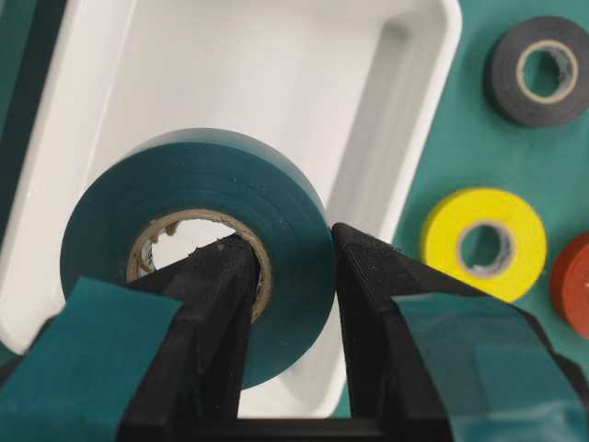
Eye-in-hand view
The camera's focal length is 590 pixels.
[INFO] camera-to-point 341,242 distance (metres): 0.146
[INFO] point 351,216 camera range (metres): 0.390
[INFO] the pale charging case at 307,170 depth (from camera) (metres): can't see any pale charging case
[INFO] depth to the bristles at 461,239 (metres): not in the image
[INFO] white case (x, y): 277,102
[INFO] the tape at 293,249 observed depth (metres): 0.147
